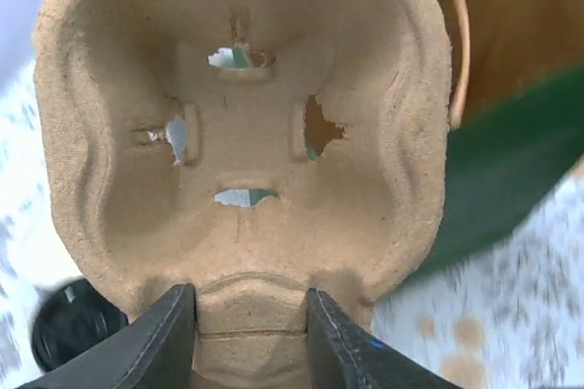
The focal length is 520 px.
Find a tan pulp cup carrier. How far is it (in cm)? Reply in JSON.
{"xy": [238, 91], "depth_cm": 17.0}
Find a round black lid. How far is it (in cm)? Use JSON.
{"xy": [76, 325], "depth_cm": 38.6}
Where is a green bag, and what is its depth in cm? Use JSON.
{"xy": [515, 166], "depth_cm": 28.9}
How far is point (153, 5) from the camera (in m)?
0.139
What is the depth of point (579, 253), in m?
0.489
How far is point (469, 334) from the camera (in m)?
0.465
